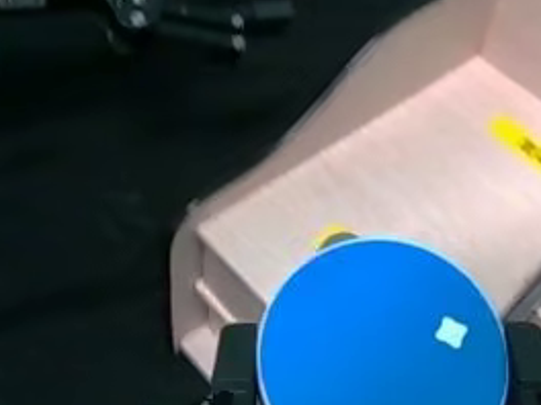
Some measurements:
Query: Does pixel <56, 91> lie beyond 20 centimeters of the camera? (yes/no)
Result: yes
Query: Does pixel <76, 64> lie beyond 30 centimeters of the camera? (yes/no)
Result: yes
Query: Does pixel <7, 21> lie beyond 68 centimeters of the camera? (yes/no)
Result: no
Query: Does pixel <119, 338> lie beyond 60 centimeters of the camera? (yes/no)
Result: no
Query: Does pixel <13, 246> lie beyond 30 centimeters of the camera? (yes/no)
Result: yes
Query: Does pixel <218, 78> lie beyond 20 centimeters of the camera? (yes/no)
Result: yes
